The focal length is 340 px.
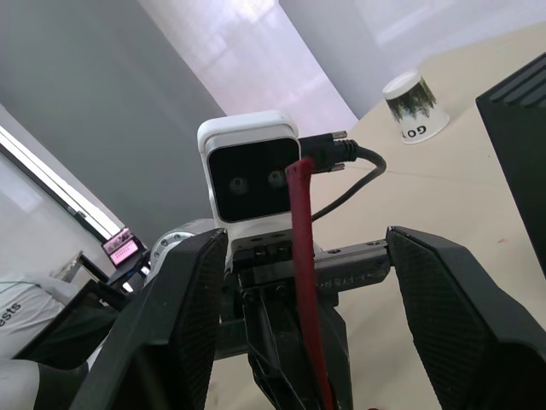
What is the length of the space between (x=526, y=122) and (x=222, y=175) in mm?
139

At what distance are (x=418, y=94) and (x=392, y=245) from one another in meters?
0.455

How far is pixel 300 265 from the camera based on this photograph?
0.114m

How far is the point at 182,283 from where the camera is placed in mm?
68

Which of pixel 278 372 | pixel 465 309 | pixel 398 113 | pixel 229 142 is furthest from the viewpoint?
pixel 398 113

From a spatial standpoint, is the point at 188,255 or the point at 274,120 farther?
the point at 274,120

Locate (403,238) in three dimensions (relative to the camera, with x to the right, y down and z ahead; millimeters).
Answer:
(36, 9, 91)

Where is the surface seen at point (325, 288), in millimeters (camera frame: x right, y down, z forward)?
(25, 40, 160)

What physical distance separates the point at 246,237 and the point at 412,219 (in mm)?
286

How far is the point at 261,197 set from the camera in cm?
15.5

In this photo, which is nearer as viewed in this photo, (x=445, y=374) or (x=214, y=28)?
(x=445, y=374)

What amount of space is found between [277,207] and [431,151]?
395mm

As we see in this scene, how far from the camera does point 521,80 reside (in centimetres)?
14.0

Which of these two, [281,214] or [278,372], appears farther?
[281,214]

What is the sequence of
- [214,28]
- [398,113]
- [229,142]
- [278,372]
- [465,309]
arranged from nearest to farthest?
[465,309]
[278,372]
[229,142]
[398,113]
[214,28]

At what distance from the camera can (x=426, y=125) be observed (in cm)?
49.5

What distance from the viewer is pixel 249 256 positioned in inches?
6.13

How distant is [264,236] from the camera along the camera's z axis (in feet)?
0.530

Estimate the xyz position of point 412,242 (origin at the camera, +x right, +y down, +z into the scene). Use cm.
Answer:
(3.6, 1.0, 8.6)

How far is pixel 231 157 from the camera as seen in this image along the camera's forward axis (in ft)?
0.478

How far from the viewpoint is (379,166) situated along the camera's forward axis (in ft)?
0.655

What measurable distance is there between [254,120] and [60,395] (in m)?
0.348
